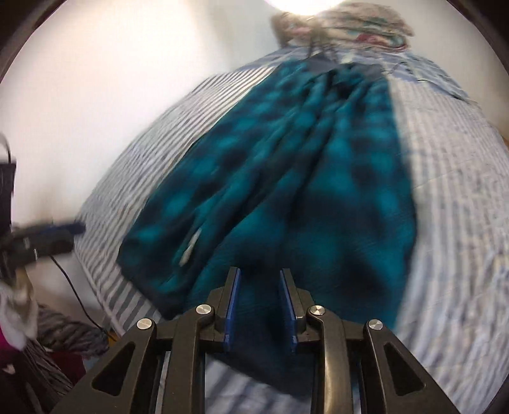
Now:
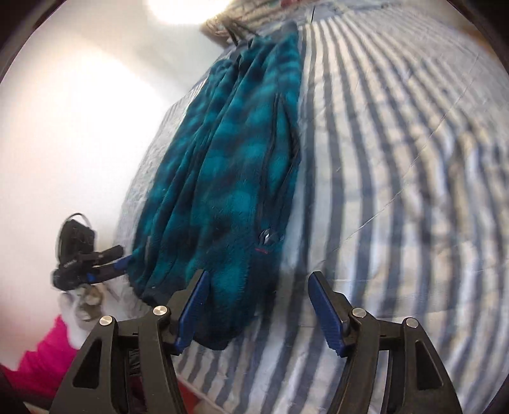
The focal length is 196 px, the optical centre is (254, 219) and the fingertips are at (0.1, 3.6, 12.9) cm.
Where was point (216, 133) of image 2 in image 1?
[331, 149]
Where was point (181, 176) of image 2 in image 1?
[260, 169]
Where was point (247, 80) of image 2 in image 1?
[352, 107]
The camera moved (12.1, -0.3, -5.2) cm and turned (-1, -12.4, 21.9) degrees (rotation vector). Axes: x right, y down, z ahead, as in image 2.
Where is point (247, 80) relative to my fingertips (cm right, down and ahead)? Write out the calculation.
Same point in image 1: (352, 107)
Lens distortion: too large to triangulate
Depth ≈ 23.9 cm
Right of the camera ≈ -1.0 cm
Down from the camera ≈ -20.7 cm
Offset = (right, down, depth) - fingertips = (-1.0, -20.7, 23.9) - (0.1, 3.6, 12.9) = (-1.1, -24.3, 11.0) cm
Between the fingers? no
